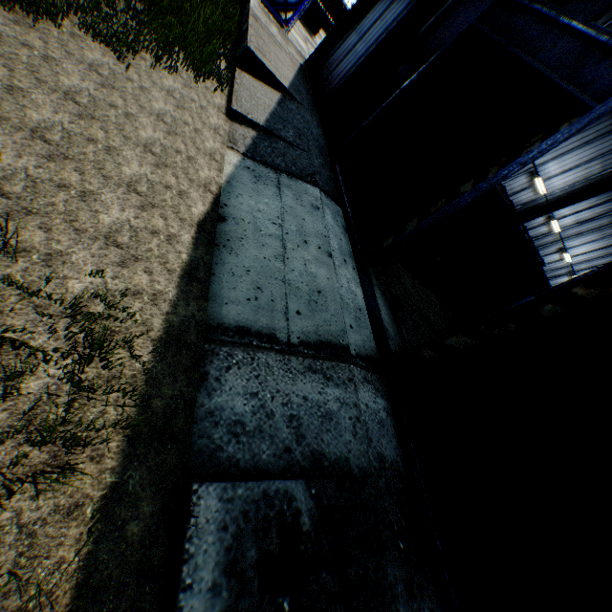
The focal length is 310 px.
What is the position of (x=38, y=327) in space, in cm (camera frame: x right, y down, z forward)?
(-227, 18, 260)

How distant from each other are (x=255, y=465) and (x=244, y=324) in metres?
1.73

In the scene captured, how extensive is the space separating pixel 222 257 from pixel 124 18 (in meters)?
5.40

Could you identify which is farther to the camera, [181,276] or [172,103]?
[172,103]

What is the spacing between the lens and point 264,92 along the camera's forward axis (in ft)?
28.6

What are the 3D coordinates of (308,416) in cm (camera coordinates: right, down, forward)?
(3, 139, 385)

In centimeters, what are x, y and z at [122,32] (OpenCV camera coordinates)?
(-315, -471, 526)

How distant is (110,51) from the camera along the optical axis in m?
5.08

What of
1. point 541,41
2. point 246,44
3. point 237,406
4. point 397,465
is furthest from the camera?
point 246,44

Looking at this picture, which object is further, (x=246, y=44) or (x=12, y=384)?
(x=246, y=44)

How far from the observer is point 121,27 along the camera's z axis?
5.25 meters

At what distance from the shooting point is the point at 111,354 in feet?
9.00

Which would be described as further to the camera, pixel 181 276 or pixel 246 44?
pixel 246 44

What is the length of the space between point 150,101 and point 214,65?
9.46 ft

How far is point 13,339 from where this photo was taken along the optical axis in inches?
88.0

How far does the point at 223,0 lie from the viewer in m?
9.97

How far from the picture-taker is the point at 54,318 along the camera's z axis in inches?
107

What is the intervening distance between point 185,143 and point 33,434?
4.92 meters

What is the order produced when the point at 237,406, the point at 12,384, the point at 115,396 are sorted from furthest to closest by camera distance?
the point at 237,406
the point at 115,396
the point at 12,384

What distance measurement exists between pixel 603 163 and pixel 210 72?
22.1 meters

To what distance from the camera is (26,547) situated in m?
2.00

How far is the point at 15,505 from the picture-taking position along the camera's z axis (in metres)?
2.05

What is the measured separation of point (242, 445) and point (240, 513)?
64 cm
